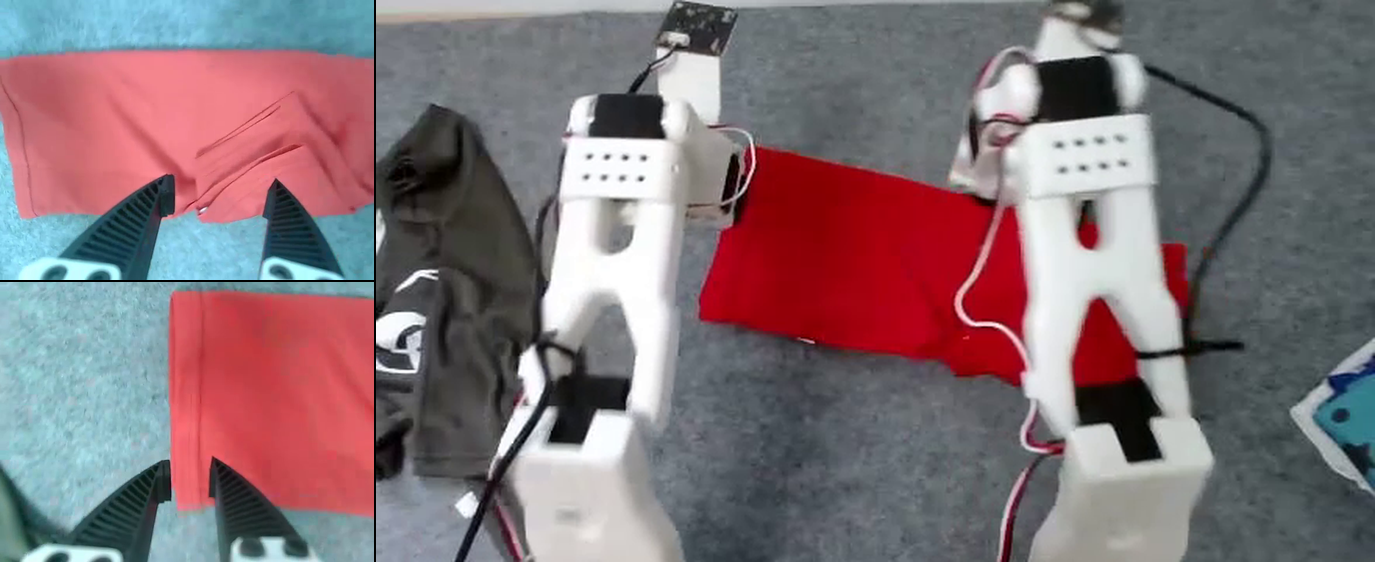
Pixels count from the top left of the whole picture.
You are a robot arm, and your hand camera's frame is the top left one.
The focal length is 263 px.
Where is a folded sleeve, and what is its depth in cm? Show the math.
Location: (257, 146)
Edge pixels: (187, 50), (187, 212)
Span in the image = 212 - 50 = 162 px
Real span: about 13.9 cm
Distance = focal length * real span / span in the image = 263 * 13.9 / 162 = 22.6 cm
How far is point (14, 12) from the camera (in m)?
0.233
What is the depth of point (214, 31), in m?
0.214
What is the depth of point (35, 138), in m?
0.259
